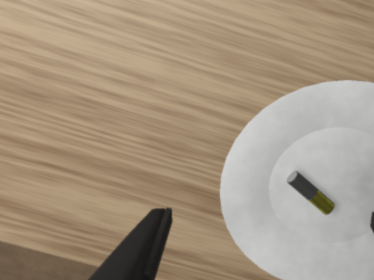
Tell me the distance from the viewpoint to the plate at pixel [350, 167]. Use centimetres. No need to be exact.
34 centimetres
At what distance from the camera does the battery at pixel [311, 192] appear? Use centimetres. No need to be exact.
34 centimetres
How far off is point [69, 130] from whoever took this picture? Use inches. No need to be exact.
15 inches
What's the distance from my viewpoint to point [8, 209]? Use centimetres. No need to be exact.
41 centimetres
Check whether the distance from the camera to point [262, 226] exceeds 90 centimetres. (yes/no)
no
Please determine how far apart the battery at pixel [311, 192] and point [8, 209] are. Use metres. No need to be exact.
0.30 metres
